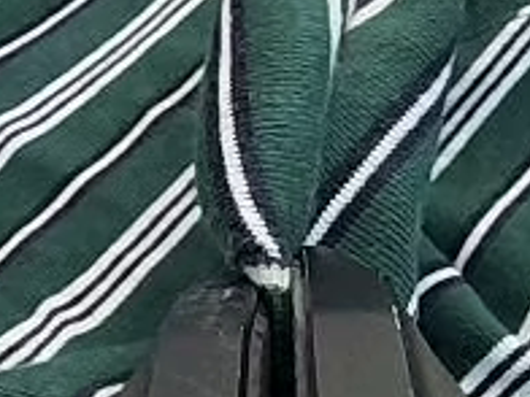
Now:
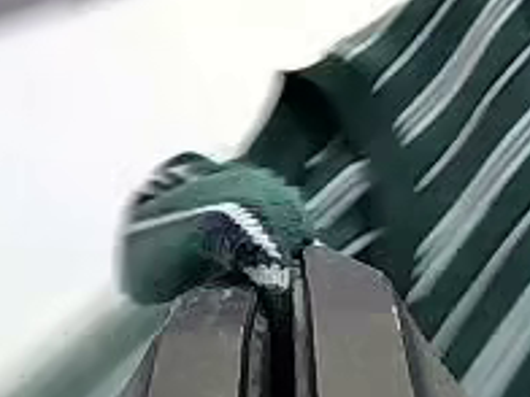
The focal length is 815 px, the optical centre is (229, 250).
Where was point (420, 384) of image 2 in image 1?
on the gripper
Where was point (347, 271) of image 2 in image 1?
on the gripper
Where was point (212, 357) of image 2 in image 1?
on the gripper
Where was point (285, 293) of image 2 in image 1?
on the gripper
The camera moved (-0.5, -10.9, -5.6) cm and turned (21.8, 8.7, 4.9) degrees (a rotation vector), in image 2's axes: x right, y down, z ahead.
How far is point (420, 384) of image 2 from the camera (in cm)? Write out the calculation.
Match in image 1: it moves with the camera, so can't triangulate
Depth ≈ 7.0 cm
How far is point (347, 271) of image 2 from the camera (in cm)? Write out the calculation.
Match in image 1: it moves with the camera, so can't triangulate
Depth ≈ 8.4 cm
